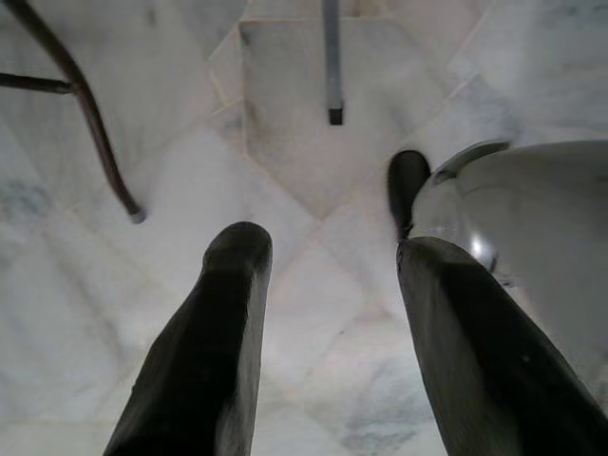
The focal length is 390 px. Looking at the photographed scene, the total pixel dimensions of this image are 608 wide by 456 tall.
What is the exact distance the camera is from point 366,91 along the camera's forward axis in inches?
23.67

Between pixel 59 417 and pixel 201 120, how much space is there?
0.703 m

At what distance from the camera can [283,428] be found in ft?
2.364

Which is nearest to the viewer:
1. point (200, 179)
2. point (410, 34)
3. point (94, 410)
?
point (410, 34)

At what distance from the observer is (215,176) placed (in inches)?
25.70

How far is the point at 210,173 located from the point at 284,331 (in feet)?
0.996

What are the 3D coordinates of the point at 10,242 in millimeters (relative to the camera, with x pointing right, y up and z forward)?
(-564, -26, 729)

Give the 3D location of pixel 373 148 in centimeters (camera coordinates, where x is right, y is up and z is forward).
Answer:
(10.6, 12.8, 61.5)

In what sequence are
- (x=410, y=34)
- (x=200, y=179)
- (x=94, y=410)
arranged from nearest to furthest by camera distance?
1. (x=410, y=34)
2. (x=200, y=179)
3. (x=94, y=410)

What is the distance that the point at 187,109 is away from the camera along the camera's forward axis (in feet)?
2.094

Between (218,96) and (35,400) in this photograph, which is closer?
(218,96)

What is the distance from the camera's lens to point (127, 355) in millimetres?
746

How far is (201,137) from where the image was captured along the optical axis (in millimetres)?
644

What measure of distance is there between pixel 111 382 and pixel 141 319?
6.46 inches

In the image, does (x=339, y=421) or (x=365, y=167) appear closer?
(x=365, y=167)

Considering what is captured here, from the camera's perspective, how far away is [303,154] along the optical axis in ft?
2.063

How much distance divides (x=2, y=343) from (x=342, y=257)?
726 millimetres

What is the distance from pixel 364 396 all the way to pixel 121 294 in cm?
48.5

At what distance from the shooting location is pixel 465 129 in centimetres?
59.7

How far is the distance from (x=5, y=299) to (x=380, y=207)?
0.751 meters

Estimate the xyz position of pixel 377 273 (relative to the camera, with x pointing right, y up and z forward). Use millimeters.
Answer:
(118, -74, 647)

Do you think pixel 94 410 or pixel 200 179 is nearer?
pixel 200 179

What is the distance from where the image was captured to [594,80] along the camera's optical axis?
0.569 meters
